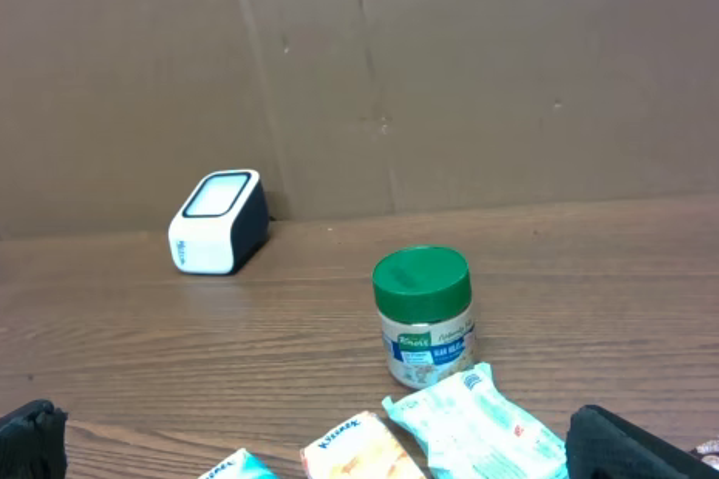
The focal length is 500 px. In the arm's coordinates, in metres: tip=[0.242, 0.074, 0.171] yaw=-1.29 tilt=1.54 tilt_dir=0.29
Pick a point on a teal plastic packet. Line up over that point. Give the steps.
Teal plastic packet: pixel (495, 453)
Where the gripper would land: below the image
Offset right in the image ≈ 0.058 m
Offset up in the image ≈ 0.117 m
Image right, in the arm's axes = (cos(yaw), sin(yaw)) = (cos(-1.29), sin(-1.29)) = (0.277, -0.961)
Image up, in the arm's axes = (-sin(yaw), cos(yaw)) = (0.961, 0.277)
Move = offset right × image right + offset up × image up = 0.058 × (0.277, -0.961) + 0.117 × (0.961, 0.277) = (0.129, -0.023) m
Goal = tip + move = (0.242, 0.074) + (0.129, -0.023) = (0.371, 0.051) m
Length of the move = √(0.129² + (-0.023)²) = 0.131 m
Lined up before moving (within 0.02 m)? 0.131 ≥ 0.02, so no
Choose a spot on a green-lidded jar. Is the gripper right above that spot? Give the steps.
Green-lidded jar: pixel (422, 294)
Where the gripper would land: below the image
Offset right in the image ≈ 0.039 m
Offset up in the image ≈ 0.199 m
Image right, in the arm's axes = (cos(yaw), sin(yaw)) = (cos(-1.29), sin(-1.29)) = (0.277, -0.961)
Image up, in the arm's axes = (-sin(yaw), cos(yaw)) = (0.961, 0.277)
Move = offset right × image right + offset up × image up = 0.039 × (0.277, -0.961) + 0.199 × (0.961, 0.277) = (0.202, 0.018) m
Goal = tip + move = (0.242, 0.074) + (0.202, 0.018) = (0.444, 0.092) m
Length of the move = √(0.202² + 0.018²) = 0.203 m
Lined up (within 0.02 m)? 0.203 ≥ 0.02, so no
